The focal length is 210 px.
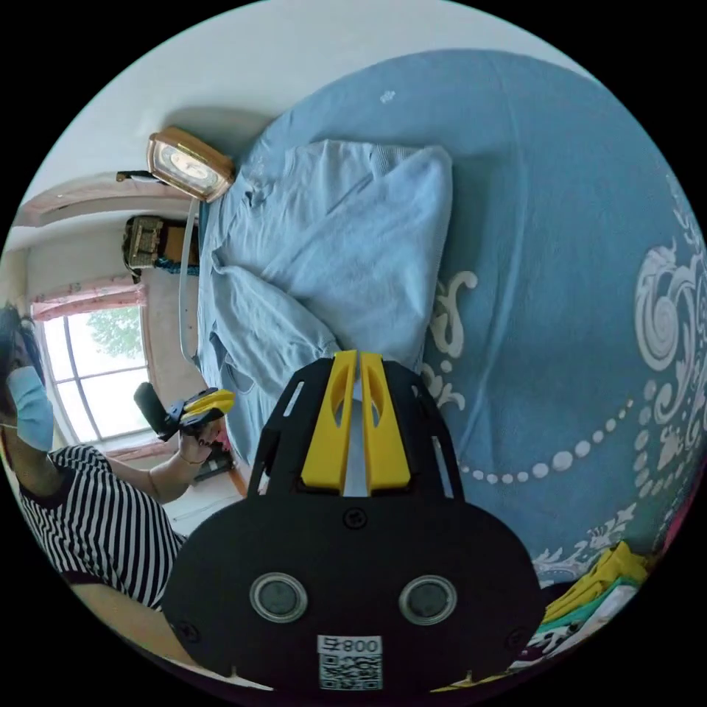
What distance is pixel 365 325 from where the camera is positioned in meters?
0.254

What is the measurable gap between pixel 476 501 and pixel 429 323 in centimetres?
21.8

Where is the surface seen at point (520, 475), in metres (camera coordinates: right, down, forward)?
(0.171, 0.121, 0.157)

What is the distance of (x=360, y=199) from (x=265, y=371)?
0.379 metres

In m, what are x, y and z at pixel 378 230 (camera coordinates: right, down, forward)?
(0.023, -0.144, 0.207)

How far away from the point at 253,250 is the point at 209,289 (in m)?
0.482

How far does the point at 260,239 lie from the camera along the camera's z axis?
38.3 cm

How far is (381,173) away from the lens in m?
0.186

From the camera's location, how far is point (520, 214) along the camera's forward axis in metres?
0.122

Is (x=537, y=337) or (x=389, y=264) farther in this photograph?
(x=389, y=264)

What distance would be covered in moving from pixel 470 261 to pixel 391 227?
0.090m

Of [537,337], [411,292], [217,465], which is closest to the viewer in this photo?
[537,337]

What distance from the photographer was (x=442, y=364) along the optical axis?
0.676 feet

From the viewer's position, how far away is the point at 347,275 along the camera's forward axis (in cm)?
25.5

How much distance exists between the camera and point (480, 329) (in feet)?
0.573

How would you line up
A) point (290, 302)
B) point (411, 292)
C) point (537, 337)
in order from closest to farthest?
point (537, 337) → point (411, 292) → point (290, 302)

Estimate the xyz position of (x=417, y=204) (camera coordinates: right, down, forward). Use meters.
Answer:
(0.062, -0.160, 0.175)

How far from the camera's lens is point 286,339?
0.351m

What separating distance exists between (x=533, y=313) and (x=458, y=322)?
0.238 feet

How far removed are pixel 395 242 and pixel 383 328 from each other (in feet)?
0.318

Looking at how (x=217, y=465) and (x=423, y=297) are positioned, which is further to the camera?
(x=217, y=465)

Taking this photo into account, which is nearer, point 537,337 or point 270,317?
point 537,337

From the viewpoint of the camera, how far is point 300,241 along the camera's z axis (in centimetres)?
29.4
